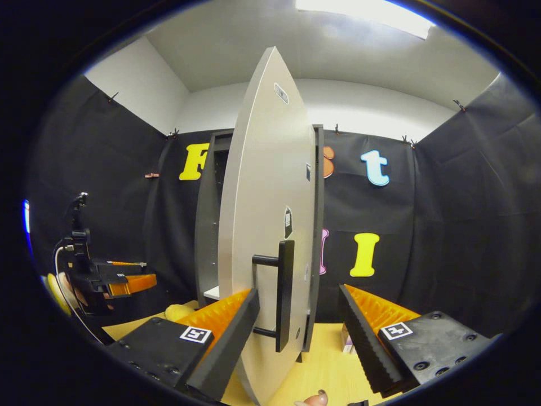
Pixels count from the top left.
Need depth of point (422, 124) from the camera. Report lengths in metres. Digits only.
0.875

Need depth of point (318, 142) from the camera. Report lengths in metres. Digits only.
0.456

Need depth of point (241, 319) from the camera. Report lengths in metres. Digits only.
0.093

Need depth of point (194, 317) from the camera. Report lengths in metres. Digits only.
0.084

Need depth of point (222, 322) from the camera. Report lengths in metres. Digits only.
0.086

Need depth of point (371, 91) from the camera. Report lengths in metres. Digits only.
1.032

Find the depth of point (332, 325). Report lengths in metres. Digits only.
0.755

